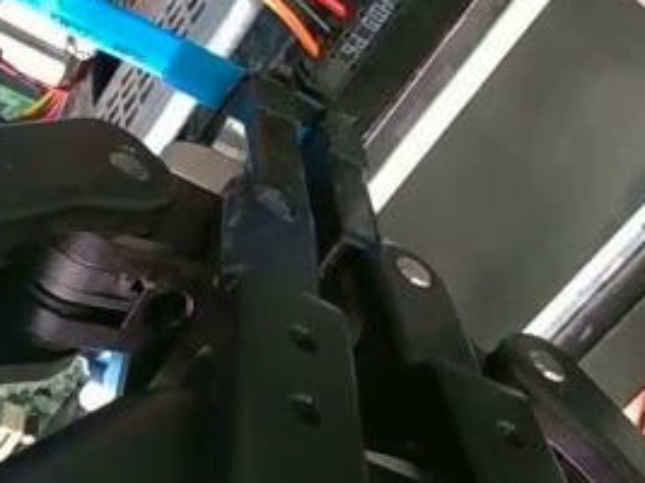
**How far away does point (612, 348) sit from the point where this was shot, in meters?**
0.187

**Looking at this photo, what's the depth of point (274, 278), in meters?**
0.107

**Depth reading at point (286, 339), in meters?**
0.093

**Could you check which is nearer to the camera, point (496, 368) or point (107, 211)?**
point (107, 211)

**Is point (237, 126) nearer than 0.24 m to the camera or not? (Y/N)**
Y.

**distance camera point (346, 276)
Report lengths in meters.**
0.133

